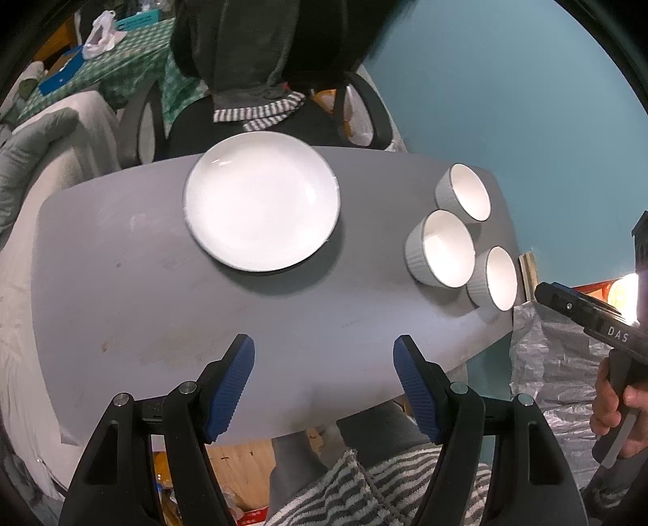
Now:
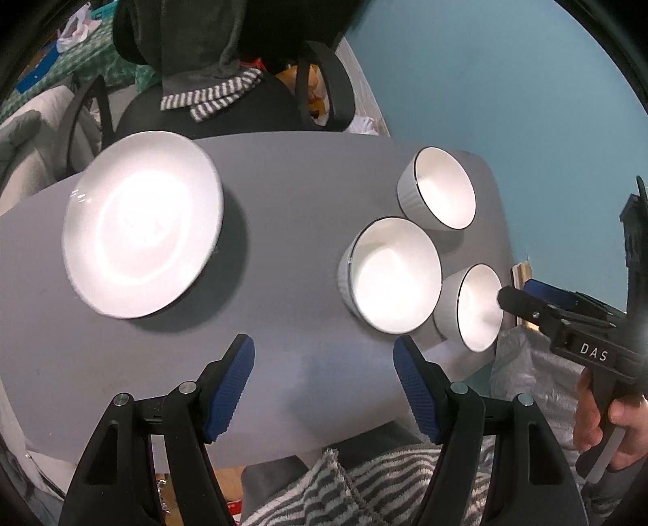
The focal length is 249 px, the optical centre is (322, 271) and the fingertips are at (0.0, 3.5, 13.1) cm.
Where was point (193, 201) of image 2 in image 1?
[304, 195]
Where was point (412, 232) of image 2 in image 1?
[453, 223]
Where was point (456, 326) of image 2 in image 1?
[486, 290]
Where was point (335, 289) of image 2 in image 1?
[404, 263]
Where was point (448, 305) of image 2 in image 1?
[479, 276]
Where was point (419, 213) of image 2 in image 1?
[454, 209]
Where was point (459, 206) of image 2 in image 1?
[479, 205]
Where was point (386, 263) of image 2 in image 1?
[434, 246]
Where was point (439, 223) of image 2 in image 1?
[468, 216]
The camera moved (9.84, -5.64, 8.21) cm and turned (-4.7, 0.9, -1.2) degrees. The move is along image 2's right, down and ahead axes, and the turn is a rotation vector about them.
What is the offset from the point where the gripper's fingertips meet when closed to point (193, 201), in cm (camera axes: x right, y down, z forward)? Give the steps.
Match in image 1: (304, 195)
Lens distortion: too large to triangulate
Estimated depth ≈ 21.3 cm
Right of the camera ≈ -12.6 cm
Down from the camera ≈ -6.8 cm
From the fingertips = (right, down, depth) - fingertips = (-12.6, -6.8, 21.3) - (0.0, 3.5, 13.1) = (-12.6, -10.3, 8.2) cm
Is that point where the fingertips would close? no
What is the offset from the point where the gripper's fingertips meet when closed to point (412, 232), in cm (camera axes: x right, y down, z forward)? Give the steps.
Match in image 1: (453, 223)
Lens distortion: too large to triangulate
Estimated depth ≈ 24.7 cm
Right of the camera ≈ 9.4 cm
Down from the camera ≈ -4.1 cm
From the fingertips = (right, down, depth) - fingertips = (9.4, -4.1, 24.7) - (0.0, 3.5, 13.1) = (9.4, -7.6, 11.6) cm
Is that point where the fingertips would close? no
